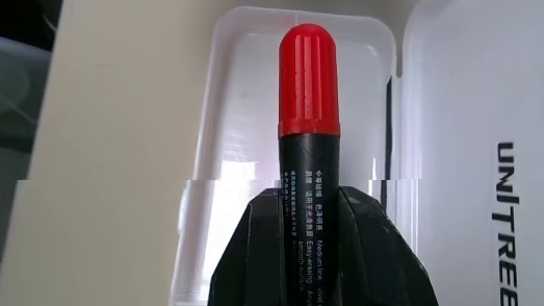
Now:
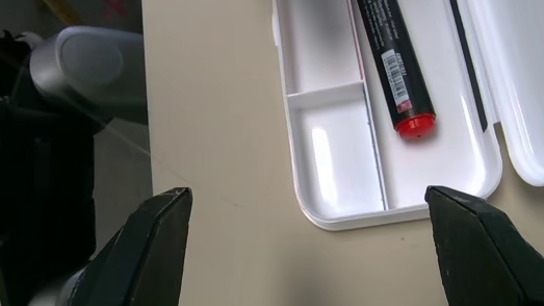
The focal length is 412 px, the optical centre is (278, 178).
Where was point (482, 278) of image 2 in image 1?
on the gripper
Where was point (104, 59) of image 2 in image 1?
[3, 82]
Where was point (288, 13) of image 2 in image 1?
[205, 175]
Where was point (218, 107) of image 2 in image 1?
[93, 269]
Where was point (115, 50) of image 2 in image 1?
[21, 73]
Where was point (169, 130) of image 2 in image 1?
[24, 279]
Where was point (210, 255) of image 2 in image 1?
out of view
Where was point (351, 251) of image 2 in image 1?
out of view
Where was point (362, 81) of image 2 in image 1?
out of view
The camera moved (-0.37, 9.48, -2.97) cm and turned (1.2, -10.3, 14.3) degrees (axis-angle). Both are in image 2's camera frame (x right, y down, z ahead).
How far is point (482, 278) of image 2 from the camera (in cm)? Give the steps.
Match in image 1: it moves with the camera, so can't triangulate
Estimated depth ≈ 9.0 cm
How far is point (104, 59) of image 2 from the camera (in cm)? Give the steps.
Match in image 1: (3, 82)
Lens distortion: small
Without the rotation = (3, 82) rotated by (-1.2, 10.3, -14.3) degrees = (87, 155)
Disparity in y = 155 - 59 = 96 px
Pixels from centre = 155 - 178 = -23 px
Depth = (focal length × move down - pixels from centre × move ahead) / disparity = (412 × 9.48 - (-23) × (-2.97)) / 96 = (3905.76 - 68.31) / 96 = 3837.45 / 96 = 40.0 cm
